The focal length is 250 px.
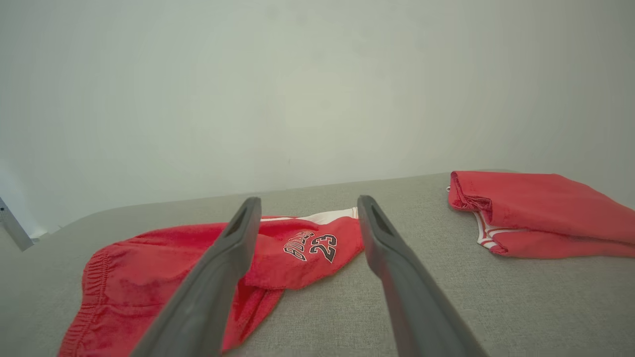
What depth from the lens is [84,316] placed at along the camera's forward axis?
0.672 ft

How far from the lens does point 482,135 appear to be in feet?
2.023

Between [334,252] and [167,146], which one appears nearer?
[334,252]

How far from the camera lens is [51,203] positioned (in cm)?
91.1

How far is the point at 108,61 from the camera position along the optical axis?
2.155ft

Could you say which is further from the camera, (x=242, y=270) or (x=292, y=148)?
(x=292, y=148)

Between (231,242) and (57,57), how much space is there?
999 mm

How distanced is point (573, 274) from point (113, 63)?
1012mm

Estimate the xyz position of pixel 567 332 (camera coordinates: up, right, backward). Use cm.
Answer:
(-12.4, 20.1, -18.1)

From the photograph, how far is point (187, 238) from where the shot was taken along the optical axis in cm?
26.9

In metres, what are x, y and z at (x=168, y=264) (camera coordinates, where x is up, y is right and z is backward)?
(-0.081, -0.138, -0.226)

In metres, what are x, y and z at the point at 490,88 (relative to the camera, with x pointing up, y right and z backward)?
(0.214, 0.418, -0.570)

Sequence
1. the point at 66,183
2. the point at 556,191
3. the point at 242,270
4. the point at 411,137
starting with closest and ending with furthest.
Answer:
the point at 242,270, the point at 556,191, the point at 411,137, the point at 66,183

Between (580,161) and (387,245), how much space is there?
863mm

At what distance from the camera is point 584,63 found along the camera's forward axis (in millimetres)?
519

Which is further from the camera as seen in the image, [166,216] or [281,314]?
[166,216]

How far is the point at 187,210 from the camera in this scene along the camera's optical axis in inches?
18.61

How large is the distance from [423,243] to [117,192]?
992 millimetres

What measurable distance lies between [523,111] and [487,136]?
0.096m

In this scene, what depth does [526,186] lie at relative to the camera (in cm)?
32.9

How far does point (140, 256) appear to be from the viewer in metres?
0.226

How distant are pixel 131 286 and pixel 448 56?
0.697 meters

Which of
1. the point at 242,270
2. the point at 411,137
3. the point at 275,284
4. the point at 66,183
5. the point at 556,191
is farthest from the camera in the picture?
the point at 66,183
